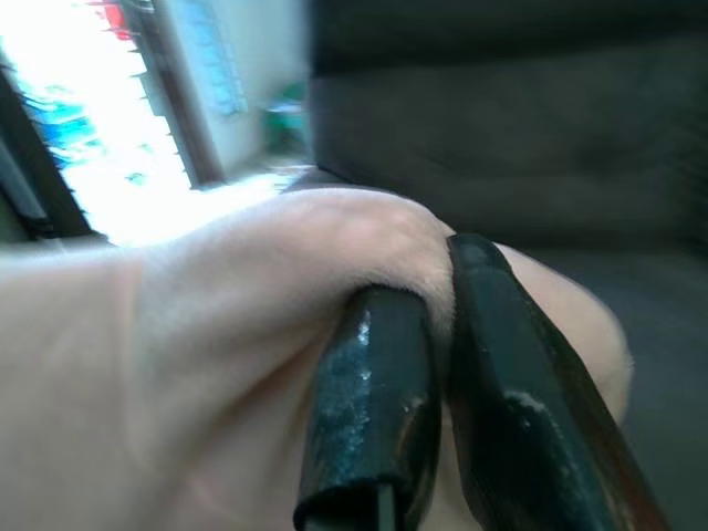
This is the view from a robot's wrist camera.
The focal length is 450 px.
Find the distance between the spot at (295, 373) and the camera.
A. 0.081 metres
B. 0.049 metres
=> A
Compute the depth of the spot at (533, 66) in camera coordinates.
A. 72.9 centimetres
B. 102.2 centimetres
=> A
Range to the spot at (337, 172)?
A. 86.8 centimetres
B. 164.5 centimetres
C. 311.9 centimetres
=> A
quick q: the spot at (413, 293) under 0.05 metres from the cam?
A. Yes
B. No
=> B
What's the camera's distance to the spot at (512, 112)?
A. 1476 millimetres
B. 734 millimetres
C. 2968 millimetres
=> B
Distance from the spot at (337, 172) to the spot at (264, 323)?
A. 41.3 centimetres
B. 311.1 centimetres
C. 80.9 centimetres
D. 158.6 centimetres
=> C
